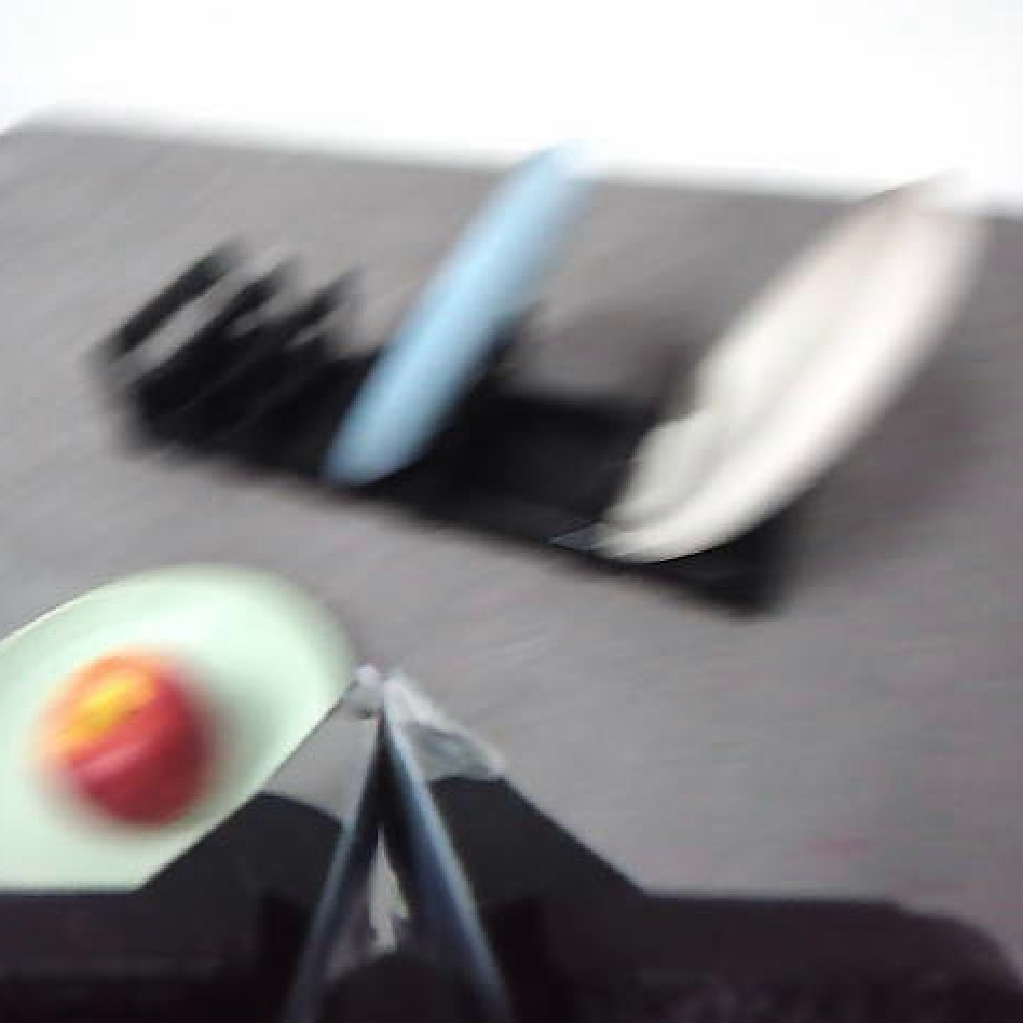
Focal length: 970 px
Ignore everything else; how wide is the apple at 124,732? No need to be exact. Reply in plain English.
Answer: 74 mm wide.
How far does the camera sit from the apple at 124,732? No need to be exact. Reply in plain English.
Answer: That's 395 mm.
